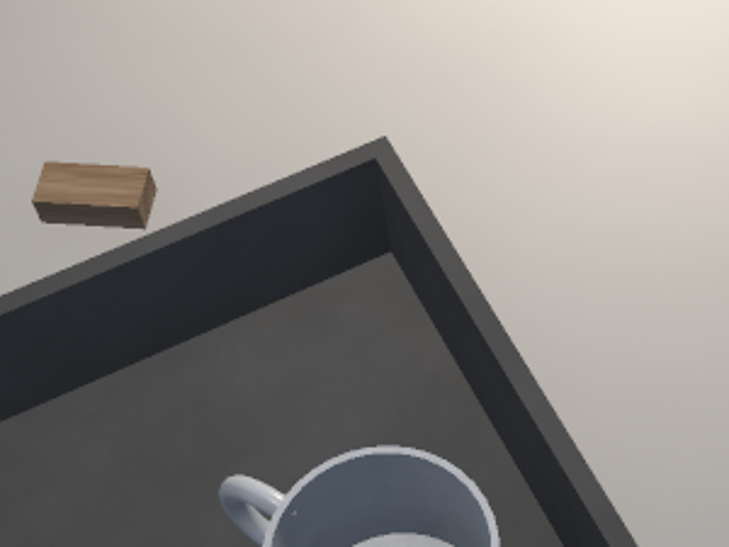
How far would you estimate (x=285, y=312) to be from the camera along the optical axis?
76.0 centimetres

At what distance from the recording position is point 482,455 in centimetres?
70.6

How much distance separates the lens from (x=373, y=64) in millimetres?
844

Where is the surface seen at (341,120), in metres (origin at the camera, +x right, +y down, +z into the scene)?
(-0.011, -0.078, 0.825)

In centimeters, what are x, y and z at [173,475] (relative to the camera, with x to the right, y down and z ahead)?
(-8.2, 8.7, 71.8)

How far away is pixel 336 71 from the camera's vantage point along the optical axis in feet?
2.77

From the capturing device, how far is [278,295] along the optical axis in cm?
76.0

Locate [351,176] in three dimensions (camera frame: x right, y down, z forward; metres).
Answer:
(-0.006, -0.043, 0.716)

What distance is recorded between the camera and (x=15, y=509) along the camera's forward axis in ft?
2.36

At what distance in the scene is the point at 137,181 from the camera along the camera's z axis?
0.79 m

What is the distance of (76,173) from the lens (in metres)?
0.80

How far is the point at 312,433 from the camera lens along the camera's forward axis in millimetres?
722
